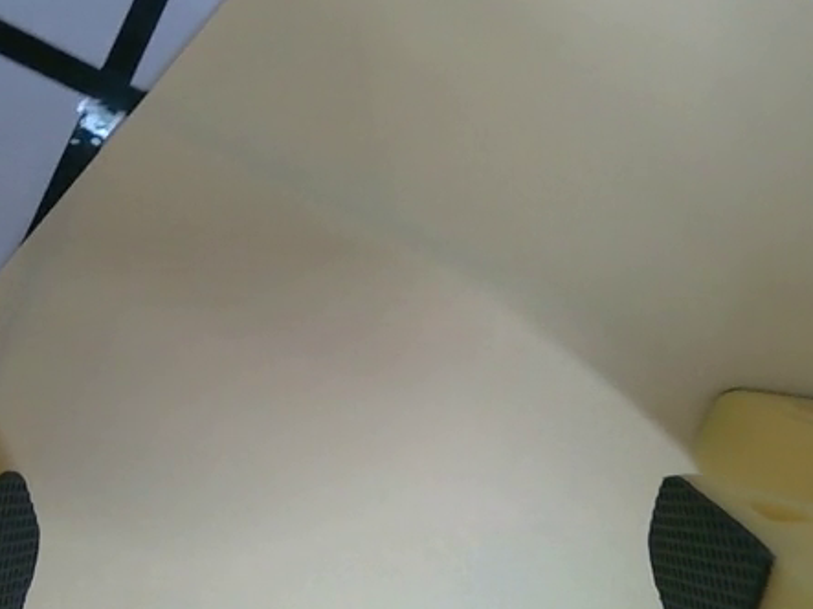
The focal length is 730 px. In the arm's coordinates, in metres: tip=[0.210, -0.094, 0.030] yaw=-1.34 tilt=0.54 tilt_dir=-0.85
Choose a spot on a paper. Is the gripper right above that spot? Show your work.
Paper: at (355, 257)
Where the gripper would land: (272, 432)
Error right in the picture ~ 0.015 m
Error up in the picture ~ 0.027 m
Picture right, in the arm's axes = (cos(yaw), sin(yaw)) = (cos(-1.34), sin(-1.34)) = (0.229, -0.973)
Picture up, in the arm's axes = (-sin(yaw), cos(yaw)) = (0.973, 0.229)
Move = error right * picture right + error up * picture up = 0.015 * (0.229, -0.973) + 0.027 * (0.973, 0.229) = (0.030, -0.008) m
Target = tip + move = (0.210, -0.094) + (0.030, -0.008) = (0.240, -0.102) m
Distance to move = sqrt(0.030**2 + (-0.008)**2) = 0.031 m
Lined up (within 0.02 m)? 0.031 >= 0.02, so no
